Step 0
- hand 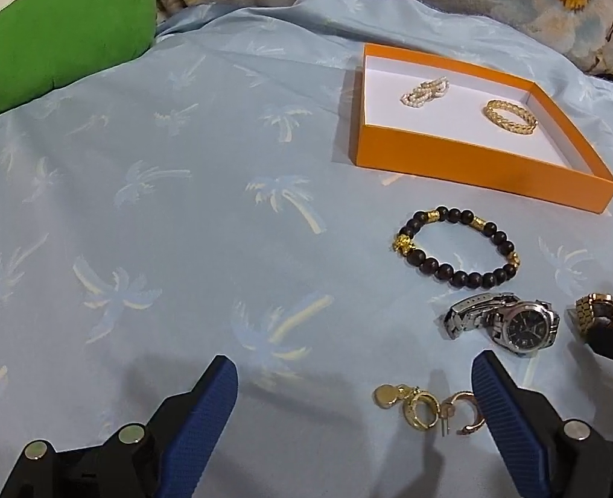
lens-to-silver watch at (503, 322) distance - 14 cm
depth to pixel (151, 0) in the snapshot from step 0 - 41 cm
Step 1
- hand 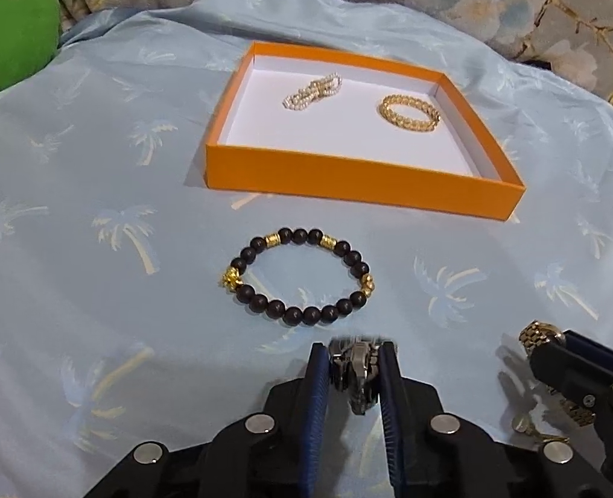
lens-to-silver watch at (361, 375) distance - 12 cm
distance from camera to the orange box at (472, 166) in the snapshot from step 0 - 22 cm
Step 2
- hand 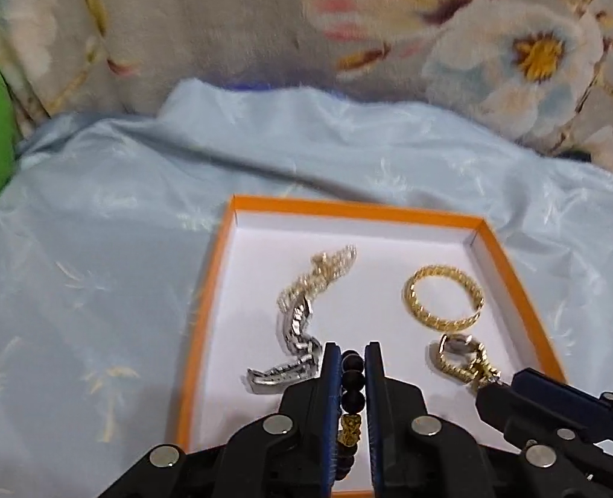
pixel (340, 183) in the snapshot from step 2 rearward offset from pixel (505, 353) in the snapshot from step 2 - 9 cm
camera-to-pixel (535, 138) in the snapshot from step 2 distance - 40 cm
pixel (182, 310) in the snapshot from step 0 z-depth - 15 cm
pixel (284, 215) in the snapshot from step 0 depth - 20 cm
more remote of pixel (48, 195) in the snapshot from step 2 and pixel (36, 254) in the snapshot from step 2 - pixel (48, 195) in the snapshot from step 2
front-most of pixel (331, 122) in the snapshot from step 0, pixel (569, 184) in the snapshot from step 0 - pixel (569, 184) in the snapshot from step 0
